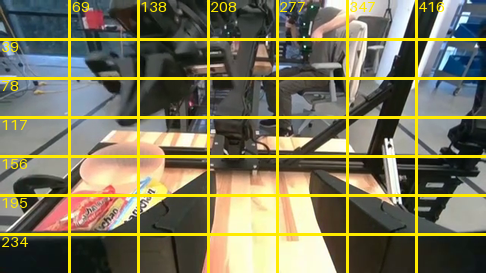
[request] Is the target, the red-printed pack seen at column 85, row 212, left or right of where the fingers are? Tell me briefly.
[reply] Left, no doubt.
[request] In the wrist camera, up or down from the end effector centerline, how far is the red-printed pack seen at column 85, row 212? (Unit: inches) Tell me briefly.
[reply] A correction of 6.2 inches down.
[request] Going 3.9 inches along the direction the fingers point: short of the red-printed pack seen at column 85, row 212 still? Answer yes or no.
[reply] Yes.
